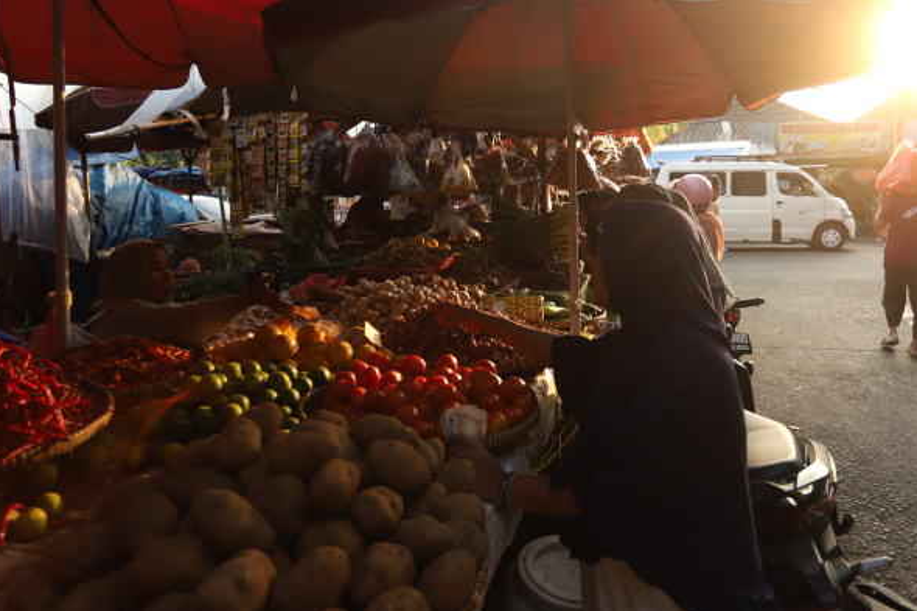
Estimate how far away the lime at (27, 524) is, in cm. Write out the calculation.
Opposite edges: (9, 524), (47, 524)
Actual span ≈ 9.4 cm
Span in pixels = 47 − 9 = 38 px
Focal length ≈ 660 px
Distance = focal length × actual span / span in pixels = 660 × 9.4 / 38 = 163.3 cm
